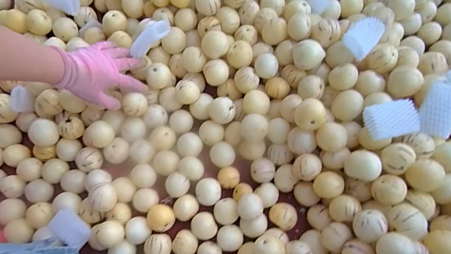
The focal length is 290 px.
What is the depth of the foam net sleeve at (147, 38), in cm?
53.4
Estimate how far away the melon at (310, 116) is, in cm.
49.4
